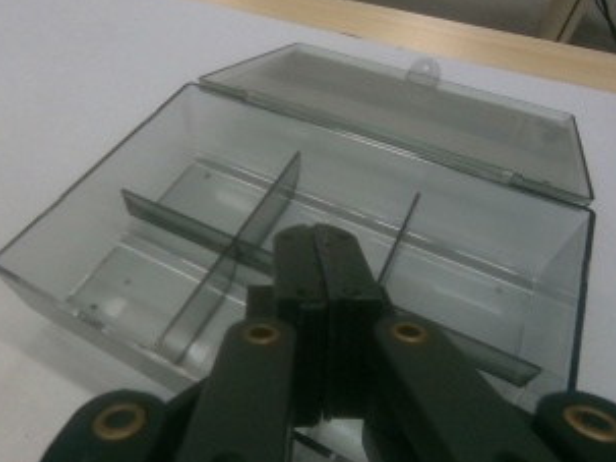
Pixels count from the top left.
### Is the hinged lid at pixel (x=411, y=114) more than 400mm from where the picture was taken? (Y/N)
N

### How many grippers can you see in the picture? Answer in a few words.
Just one gripper.

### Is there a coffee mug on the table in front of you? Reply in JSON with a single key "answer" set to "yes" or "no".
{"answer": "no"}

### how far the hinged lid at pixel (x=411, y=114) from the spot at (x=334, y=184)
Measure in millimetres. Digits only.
85

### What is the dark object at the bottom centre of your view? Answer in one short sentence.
It is my own black gripper with its fingers together.

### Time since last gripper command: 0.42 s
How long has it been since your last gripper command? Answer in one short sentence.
It has been 0.42 s since my last gripper command.

